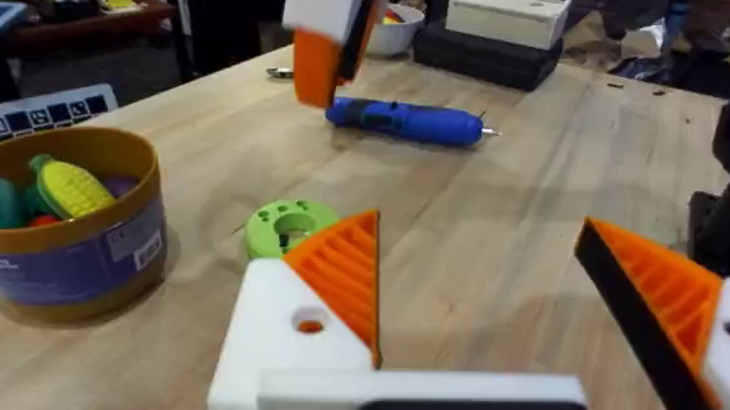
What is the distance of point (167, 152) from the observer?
1.813 ft

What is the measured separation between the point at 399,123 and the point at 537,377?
504mm

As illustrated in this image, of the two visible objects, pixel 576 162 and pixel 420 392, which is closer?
pixel 420 392

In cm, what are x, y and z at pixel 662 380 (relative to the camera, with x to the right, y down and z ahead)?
(9.4, 5.5, 14.5)

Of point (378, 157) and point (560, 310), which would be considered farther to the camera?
point (378, 157)

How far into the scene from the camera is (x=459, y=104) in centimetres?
71.5

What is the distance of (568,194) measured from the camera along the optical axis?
1.717ft

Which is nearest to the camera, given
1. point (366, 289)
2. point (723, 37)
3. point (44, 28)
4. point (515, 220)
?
point (366, 289)

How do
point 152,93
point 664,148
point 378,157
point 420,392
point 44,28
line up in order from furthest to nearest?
point 152,93 → point 44,28 → point 664,148 → point 378,157 → point 420,392

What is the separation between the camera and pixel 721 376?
0.446 ft

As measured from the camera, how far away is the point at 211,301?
368 mm

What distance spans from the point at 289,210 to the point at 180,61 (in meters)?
2.69

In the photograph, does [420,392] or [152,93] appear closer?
[420,392]

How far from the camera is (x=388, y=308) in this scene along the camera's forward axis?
1.222 ft

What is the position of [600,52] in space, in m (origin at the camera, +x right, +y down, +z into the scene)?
(0.752, -0.488, 1.474)

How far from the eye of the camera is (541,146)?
2.019 ft

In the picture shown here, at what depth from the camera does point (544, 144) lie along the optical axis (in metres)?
0.62

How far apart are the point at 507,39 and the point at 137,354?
727 millimetres

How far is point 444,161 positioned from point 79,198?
1.275 ft

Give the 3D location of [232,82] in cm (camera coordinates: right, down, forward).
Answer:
(-21.1, -19.5, 73.8)

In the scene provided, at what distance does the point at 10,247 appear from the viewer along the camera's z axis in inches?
11.15

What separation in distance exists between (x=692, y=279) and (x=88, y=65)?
372.6 centimetres

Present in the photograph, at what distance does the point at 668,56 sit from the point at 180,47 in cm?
247.4
